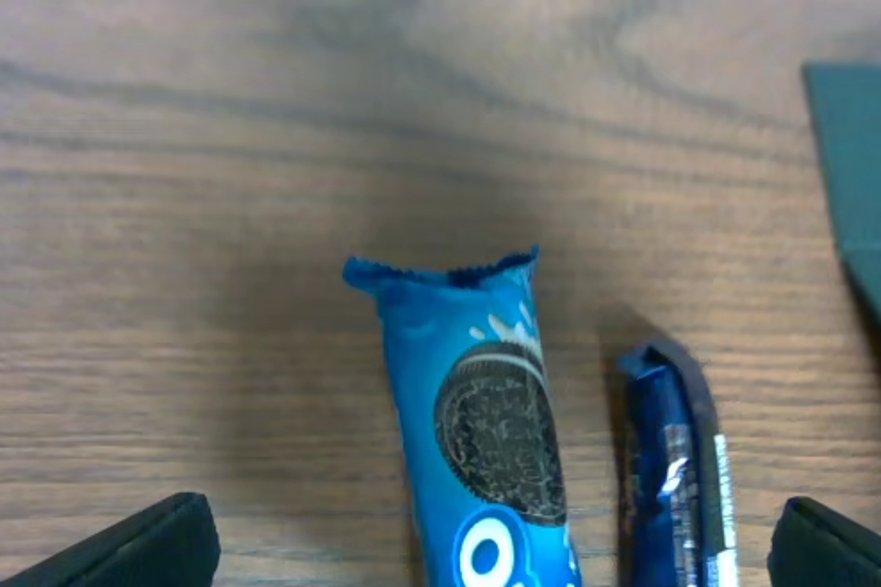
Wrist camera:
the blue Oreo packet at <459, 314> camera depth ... 142 mm
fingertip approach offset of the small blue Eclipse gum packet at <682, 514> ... 44 mm
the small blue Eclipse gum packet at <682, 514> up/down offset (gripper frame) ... 41 mm down
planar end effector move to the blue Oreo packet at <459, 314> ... 7 mm to the left, 11 mm up
